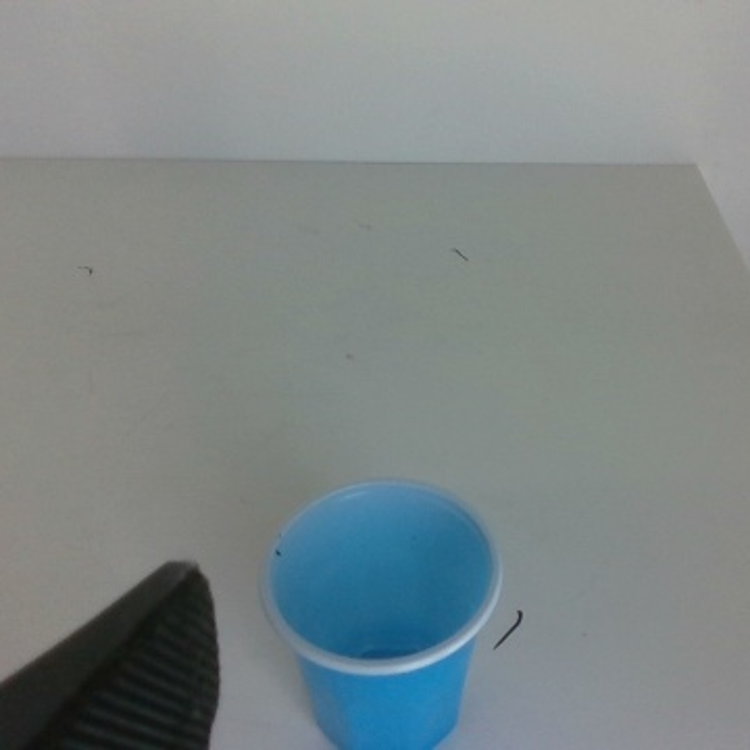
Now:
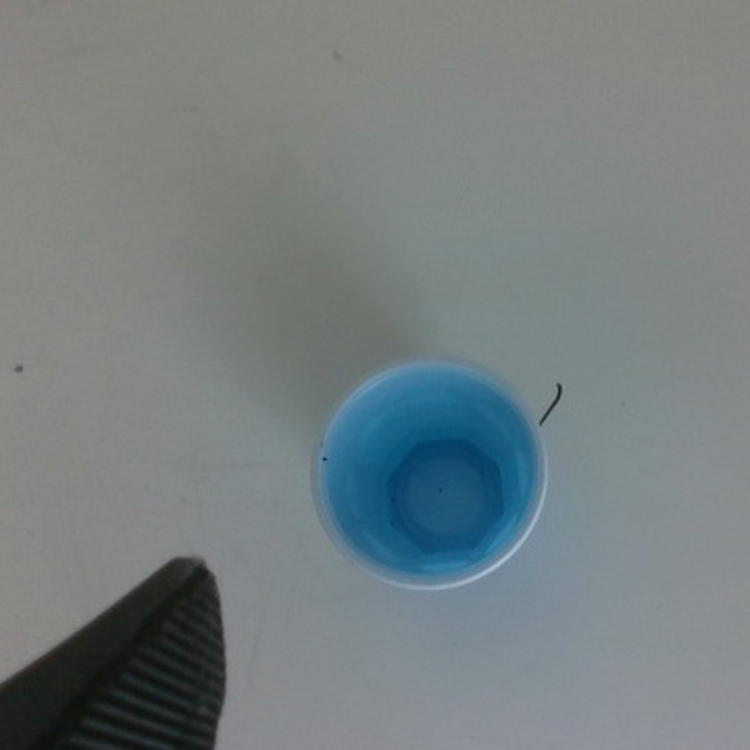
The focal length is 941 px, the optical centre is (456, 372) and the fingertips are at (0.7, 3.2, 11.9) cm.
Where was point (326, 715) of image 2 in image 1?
out of view
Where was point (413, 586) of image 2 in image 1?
[364, 670]
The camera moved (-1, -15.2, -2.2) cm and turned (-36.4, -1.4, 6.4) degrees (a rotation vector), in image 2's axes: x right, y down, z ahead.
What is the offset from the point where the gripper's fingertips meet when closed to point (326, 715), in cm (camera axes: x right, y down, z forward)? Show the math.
Match in image 1: out of view, so can't triangulate
Depth by eye ≈ 35.0 cm
Right of the camera = (x − centre x) × depth / focal length = (326 − 456) × 35.0 / 941 = -4.8 cm
Down from the camera = (y − centre y) × depth / focal length = (715 − 372) × 35.0 / 941 = 12.8 cm
From the fingertips = (right, down, depth) − fingertips = (-4.8, 12.8, 35.0) − (0.7, 3.2, 11.9) = (-5.5, 9.6, 23.1) cm
Between the fingers? no
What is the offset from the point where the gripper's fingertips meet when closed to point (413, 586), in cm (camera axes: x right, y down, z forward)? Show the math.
Match in image 1: (364, 670)
Lens distortion: small
Corrected for the turn = (364, 670) rotated by (36.4, 1.4, -6.4) degrees = (387, 60)
Disparity in y = 60 − 586 = -526 px
Pixels from centre = 60 − 372 = -312 px
Depth = (focal length × move down − pixels from centre × move ahead) / disparity = (941 × (-15.2) − (-312) × (-2.2)) / (-526) = (-14303.2 − 686.4) / (-526) = -14989.6 / (-526) = 28.5 cm
Right of the camera = (x − centre x) × depth / focal length = (413 − 456) × 28.5 / 941 = -1.3 cm
Down from the camera = (y − centre y) × depth / focal length = (586 − 372) × 28.5 / 941 = 6.5 cm
From the fingertips = (right, down, depth) − fingertips = (-1.3, 6.5, 28.5) − (0.7, 3.2, 11.9) = (-2.0, 3.3, 16.6) cm
Between the fingers? no
